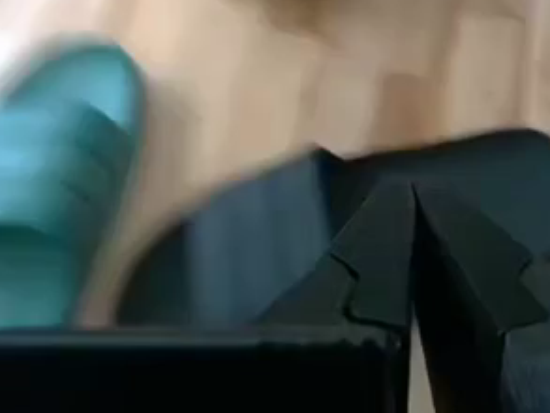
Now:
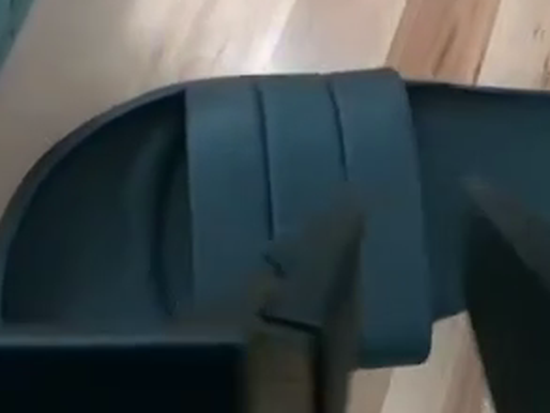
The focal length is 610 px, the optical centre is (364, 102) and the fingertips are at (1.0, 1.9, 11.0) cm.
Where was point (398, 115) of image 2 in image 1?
[305, 185]
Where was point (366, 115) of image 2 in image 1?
[281, 191]
